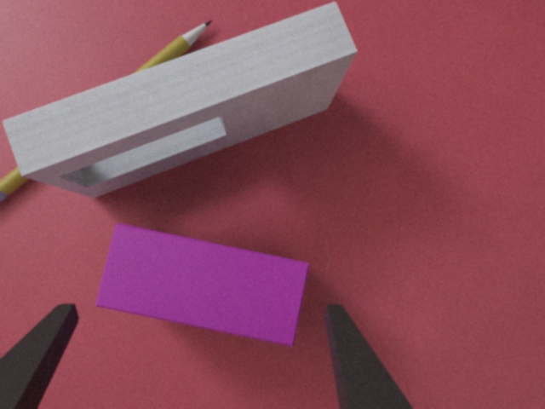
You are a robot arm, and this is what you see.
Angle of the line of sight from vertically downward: 7 degrees
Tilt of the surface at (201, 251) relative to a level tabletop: 0 degrees
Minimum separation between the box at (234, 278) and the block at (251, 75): 1 inch
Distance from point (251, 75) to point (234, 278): 3 inches
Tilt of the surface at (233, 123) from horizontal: 90 degrees
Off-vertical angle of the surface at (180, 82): 90 degrees
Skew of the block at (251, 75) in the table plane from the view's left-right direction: 22 degrees
